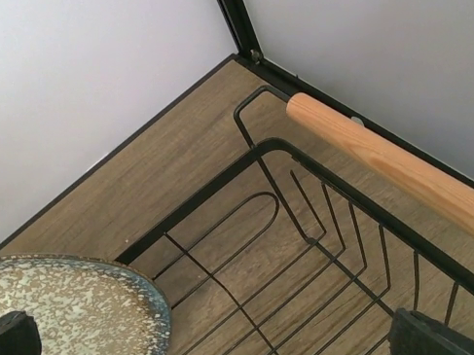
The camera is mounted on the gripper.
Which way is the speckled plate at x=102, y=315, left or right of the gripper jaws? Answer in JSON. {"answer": "left"}
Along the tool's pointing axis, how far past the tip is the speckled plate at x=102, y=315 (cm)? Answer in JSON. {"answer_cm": 16.1}
